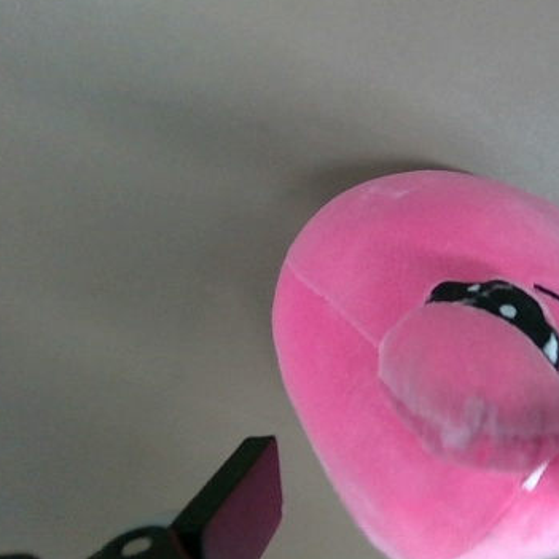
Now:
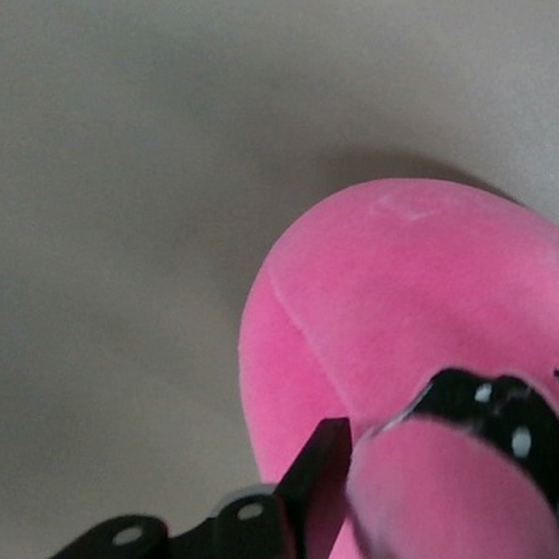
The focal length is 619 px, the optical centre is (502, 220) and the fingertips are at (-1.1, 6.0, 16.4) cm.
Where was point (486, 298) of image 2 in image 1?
[468, 238]
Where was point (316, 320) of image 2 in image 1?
[333, 285]
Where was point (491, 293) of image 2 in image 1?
[471, 234]
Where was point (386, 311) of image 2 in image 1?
[388, 263]
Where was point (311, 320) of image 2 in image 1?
[329, 286]
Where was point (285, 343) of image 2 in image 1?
[312, 311]
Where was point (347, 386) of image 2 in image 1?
[367, 325]
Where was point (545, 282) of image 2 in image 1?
[515, 222]
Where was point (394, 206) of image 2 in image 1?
[381, 191]
